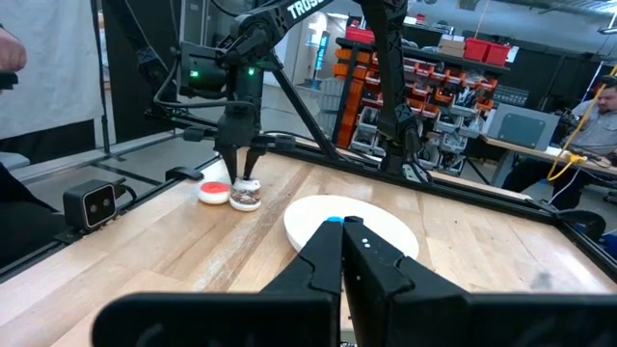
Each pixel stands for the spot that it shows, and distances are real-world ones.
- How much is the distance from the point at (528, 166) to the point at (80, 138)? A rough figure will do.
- About 3.2 metres.
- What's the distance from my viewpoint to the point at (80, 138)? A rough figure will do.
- The point at (80, 138) sits about 2.2 metres away.
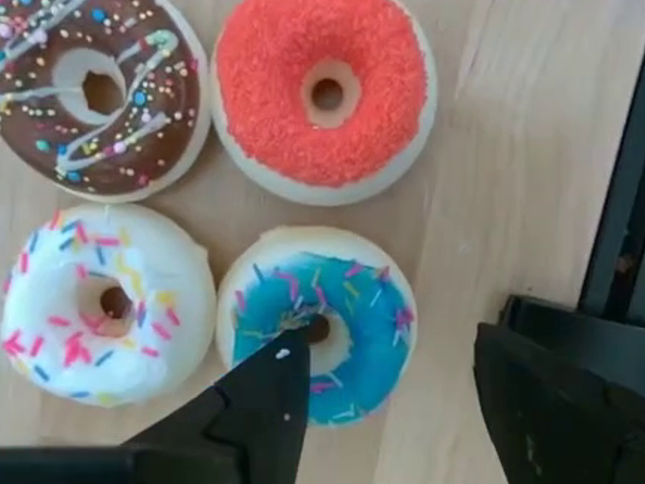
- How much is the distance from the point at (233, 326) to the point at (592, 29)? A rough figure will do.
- About 0.1 metres.
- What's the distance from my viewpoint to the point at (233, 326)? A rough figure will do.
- The point at (233, 326) sits about 0.1 metres away.
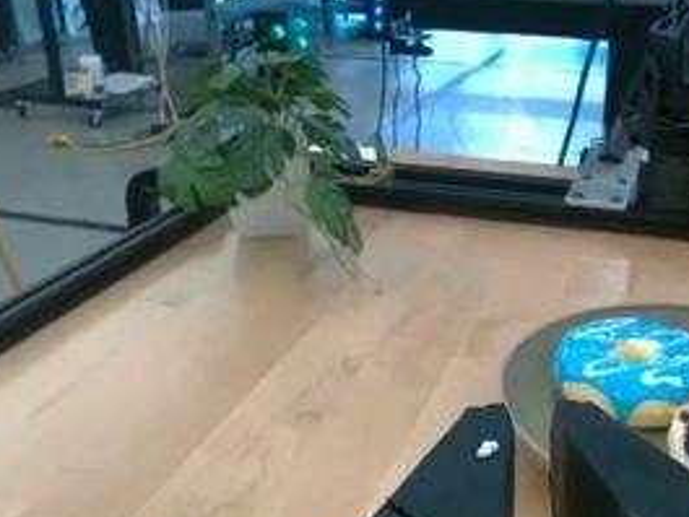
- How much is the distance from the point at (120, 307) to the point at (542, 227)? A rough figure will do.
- About 0.3 metres.
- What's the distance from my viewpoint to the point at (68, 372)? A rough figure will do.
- The point at (68, 372) sits about 0.5 metres away.
